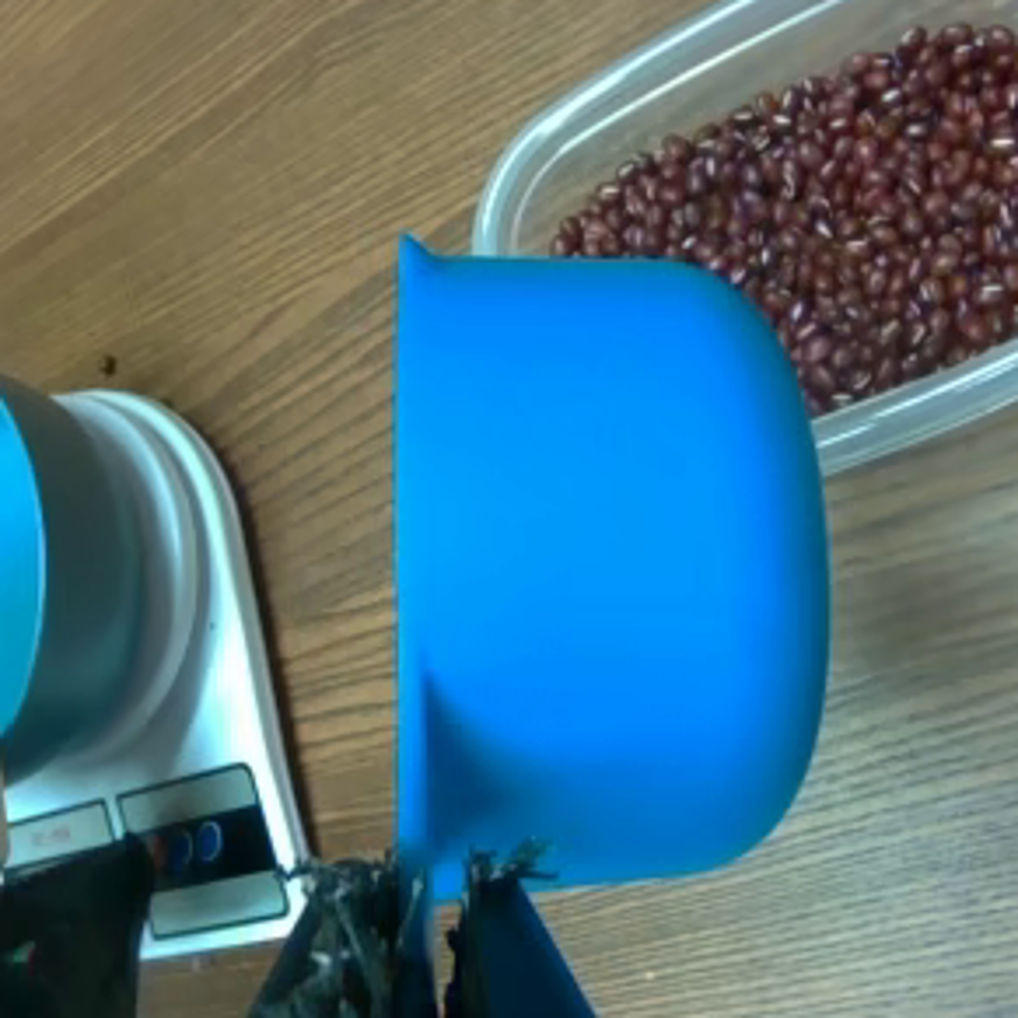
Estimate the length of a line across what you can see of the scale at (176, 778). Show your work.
Real size ≈ 20.7 cm
Edge pixels: (155, 404), (155, 956)
Size in pixels = 956 - 404 = 552 px
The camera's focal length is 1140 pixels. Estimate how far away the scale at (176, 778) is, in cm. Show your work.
Depth = focal length × real size / size in pixels = 1140 × 20.7 / 552 = 42.8 cm
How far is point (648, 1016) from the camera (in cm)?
34.3
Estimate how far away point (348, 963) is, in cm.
7.2
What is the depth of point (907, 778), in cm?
31.3
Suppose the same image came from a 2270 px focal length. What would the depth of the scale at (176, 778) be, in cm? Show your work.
Depth = focal length × real size / size in pixels = 2270 × 20.7 / 552 = 85.1 cm
